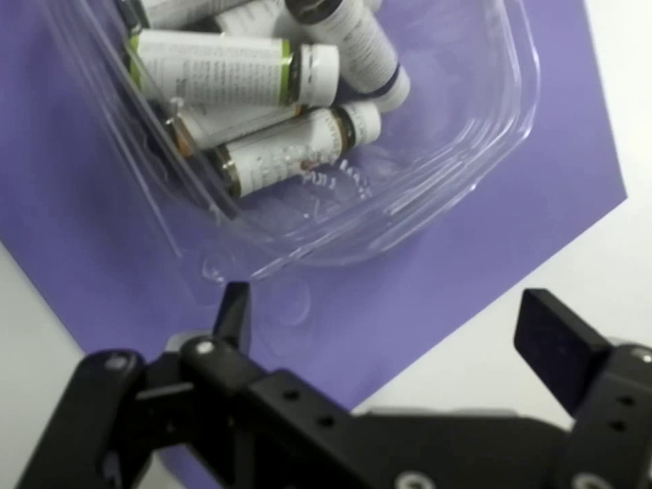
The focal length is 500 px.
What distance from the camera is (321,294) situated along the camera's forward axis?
0.856ft

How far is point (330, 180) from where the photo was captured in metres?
0.247

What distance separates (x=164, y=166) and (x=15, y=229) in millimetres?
64

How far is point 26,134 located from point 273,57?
10.1 cm

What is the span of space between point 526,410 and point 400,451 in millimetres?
309

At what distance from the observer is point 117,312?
8.49 inches

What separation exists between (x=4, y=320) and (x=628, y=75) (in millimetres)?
377

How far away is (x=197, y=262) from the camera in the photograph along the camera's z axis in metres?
0.227

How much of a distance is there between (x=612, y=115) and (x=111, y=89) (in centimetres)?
30.1

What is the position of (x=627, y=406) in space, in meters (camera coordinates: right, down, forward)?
(0.054, 0.029, 0.094)

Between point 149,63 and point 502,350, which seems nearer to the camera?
point 149,63

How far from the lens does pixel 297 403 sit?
0.089 meters

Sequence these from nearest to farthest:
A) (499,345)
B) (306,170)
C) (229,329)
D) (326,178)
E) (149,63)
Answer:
(229,329) < (149,63) < (306,170) < (326,178) < (499,345)

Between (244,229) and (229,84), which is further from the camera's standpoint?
(244,229)

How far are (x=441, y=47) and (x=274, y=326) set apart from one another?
6.61 inches

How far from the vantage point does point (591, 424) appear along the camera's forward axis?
88mm

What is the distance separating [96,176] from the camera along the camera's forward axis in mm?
202

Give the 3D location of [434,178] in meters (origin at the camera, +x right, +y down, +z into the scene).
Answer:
(0.059, -0.036, 0.278)

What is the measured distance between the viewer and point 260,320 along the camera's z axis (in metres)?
0.248

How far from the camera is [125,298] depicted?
0.709 ft

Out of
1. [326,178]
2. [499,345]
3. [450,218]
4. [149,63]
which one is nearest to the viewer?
[149,63]

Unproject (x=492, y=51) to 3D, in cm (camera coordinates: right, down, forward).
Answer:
(9.0, -10.5, 27.9)

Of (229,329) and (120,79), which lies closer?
(229,329)
